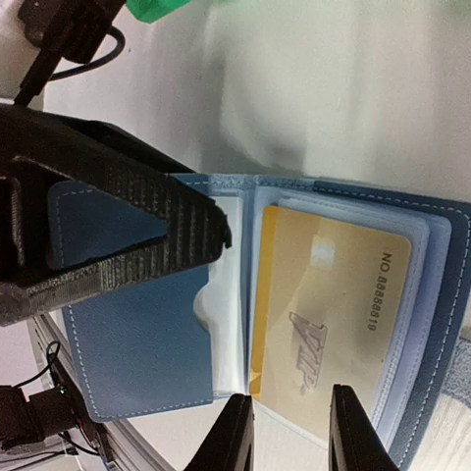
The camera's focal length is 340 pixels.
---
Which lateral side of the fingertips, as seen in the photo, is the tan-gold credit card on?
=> Right.
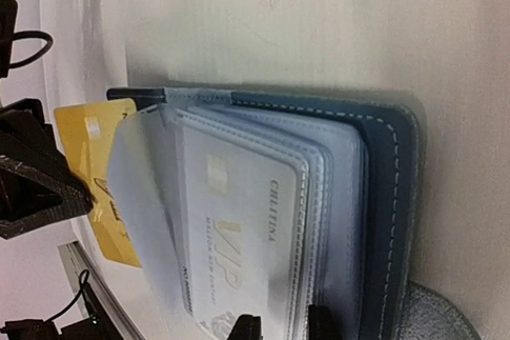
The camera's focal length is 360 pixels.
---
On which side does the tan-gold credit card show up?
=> Left.
